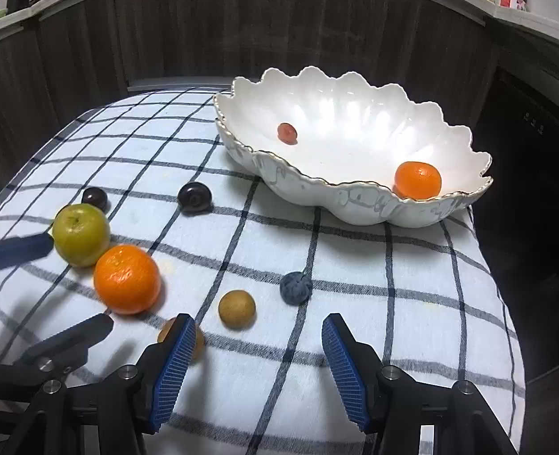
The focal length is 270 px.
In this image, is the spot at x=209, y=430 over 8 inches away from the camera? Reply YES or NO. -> NO
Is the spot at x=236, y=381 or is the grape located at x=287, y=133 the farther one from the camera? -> the grape located at x=287, y=133
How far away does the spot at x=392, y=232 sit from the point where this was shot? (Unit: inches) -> The spot at x=392, y=232 sits about 8.7 inches away.
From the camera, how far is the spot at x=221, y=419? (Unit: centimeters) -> Approximately 11.7 centimeters.
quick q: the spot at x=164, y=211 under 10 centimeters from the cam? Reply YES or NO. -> NO
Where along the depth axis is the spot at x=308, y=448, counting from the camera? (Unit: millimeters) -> I'd say 108 millimeters.
